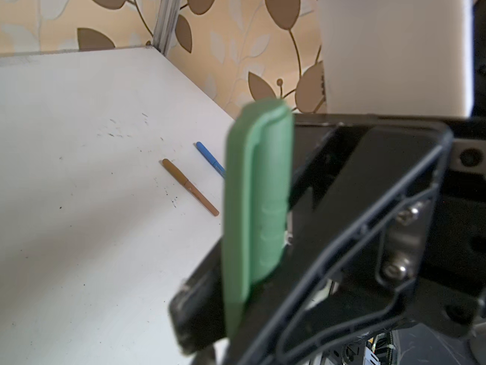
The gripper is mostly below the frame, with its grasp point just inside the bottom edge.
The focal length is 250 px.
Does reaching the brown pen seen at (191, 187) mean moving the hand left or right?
Left.
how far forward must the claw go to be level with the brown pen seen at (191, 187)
Roughly 370 mm.
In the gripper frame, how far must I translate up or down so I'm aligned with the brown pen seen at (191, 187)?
Down 87 mm.
